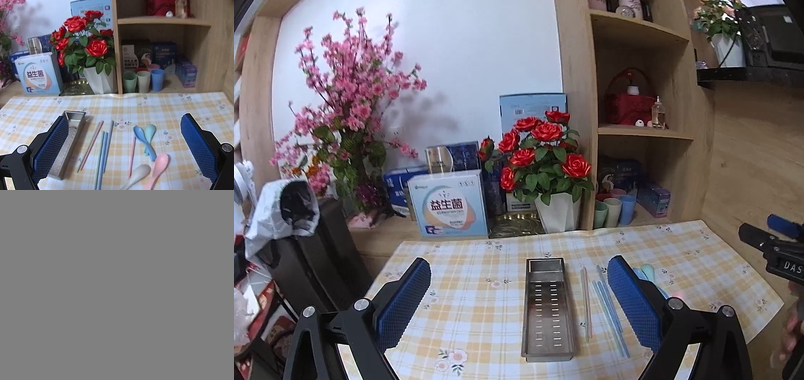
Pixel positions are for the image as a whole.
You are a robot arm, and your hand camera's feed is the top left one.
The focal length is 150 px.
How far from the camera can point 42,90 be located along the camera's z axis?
823 mm

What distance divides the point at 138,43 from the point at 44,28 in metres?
0.667

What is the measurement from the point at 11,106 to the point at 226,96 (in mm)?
1135

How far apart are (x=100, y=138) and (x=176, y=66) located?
65.5 cm

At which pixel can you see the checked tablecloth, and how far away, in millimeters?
(199, 111), 560 millimeters

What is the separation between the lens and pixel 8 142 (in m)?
0.467

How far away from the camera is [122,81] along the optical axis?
703 mm

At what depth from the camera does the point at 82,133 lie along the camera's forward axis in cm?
52.6

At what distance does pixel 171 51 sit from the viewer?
84.2 centimetres

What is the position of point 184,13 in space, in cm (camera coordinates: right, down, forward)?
(30.1, -35.6, 55.2)

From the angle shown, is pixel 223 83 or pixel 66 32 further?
pixel 223 83

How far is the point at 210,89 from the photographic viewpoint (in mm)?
654

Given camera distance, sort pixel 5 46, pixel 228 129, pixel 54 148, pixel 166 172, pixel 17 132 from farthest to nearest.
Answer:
pixel 5 46
pixel 17 132
pixel 228 129
pixel 166 172
pixel 54 148

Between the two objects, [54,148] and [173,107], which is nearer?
[54,148]

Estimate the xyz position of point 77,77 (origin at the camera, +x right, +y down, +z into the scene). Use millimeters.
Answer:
(-261, -107, 956)

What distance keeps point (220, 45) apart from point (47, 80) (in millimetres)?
907

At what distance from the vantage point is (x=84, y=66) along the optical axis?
62.5 cm

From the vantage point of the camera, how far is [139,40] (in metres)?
0.843
